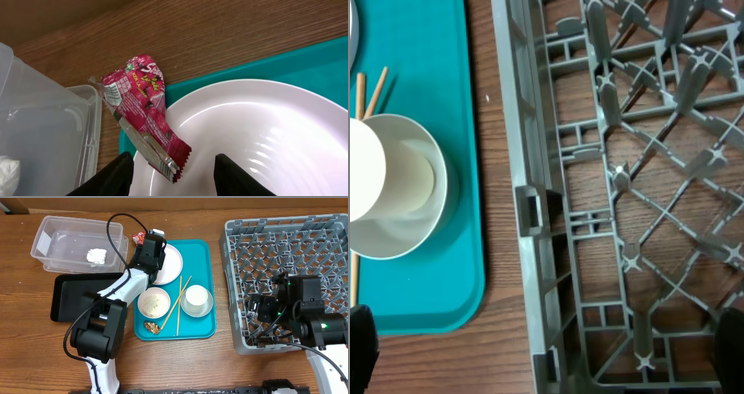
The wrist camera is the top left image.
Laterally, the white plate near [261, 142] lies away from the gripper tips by 7 centimeters to the right.
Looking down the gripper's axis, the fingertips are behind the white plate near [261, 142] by 4 centimeters.
